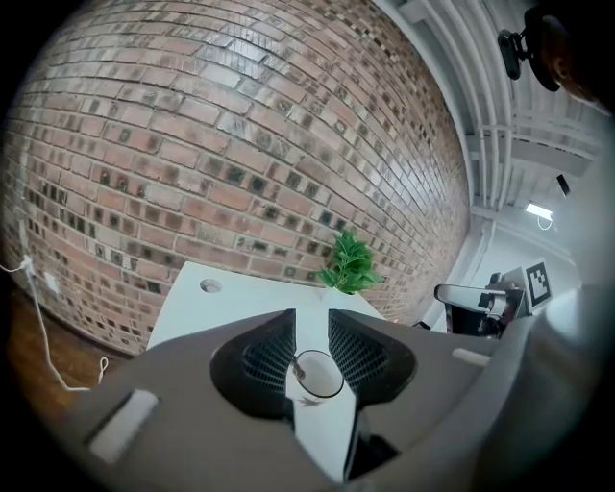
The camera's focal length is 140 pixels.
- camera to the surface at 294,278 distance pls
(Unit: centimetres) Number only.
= 56
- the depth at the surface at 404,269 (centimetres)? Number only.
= 98
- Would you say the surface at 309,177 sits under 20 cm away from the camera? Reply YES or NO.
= NO.
